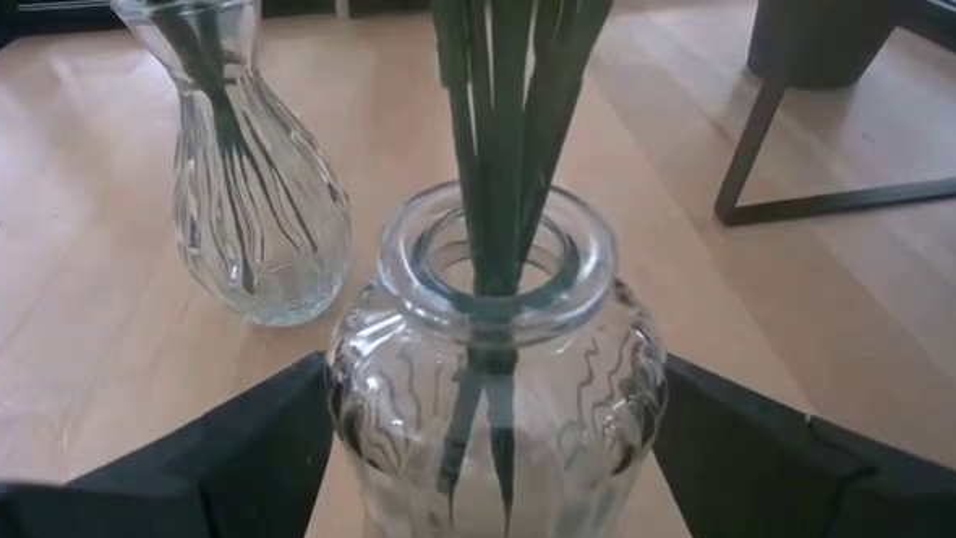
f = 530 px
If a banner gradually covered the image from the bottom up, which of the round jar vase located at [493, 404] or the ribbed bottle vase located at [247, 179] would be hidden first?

the round jar vase

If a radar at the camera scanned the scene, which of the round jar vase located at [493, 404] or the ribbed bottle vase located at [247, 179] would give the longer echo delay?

the ribbed bottle vase

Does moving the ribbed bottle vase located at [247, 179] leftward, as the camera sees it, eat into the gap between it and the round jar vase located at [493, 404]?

no

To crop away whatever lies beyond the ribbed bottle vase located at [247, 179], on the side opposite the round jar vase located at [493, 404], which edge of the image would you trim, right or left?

left

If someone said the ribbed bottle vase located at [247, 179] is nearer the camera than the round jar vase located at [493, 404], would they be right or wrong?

wrong

